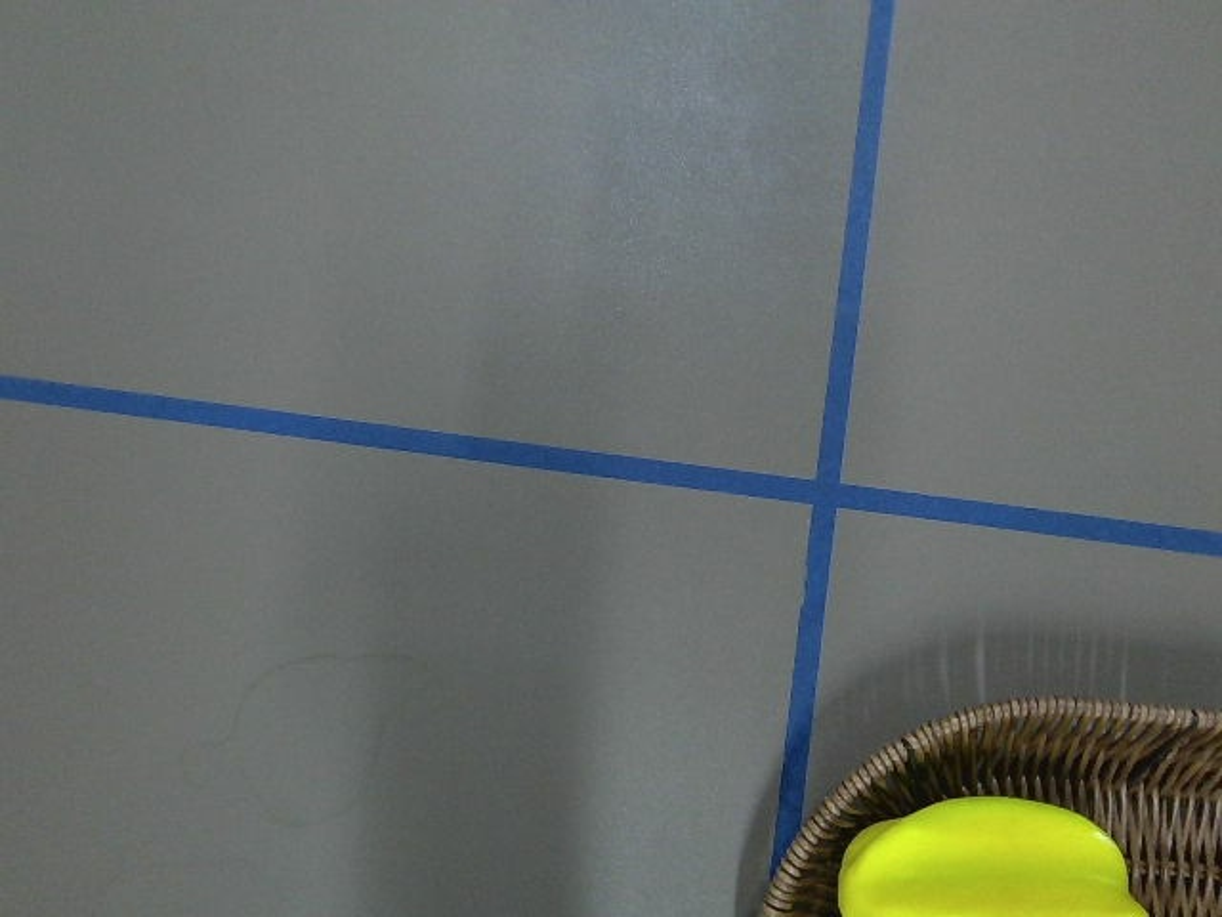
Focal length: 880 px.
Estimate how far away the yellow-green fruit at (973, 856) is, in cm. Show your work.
Actual size ≈ 9.7 cm
Endpoints: (844, 856), (1121, 856)
Apparent size = 1121 - 844 = 277 px
Depth = focal length * actual size / apparent size = 880 * 9.7 / 277 = 30.8 cm
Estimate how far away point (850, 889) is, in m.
0.301
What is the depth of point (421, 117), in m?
0.387
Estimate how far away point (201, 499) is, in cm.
37.4
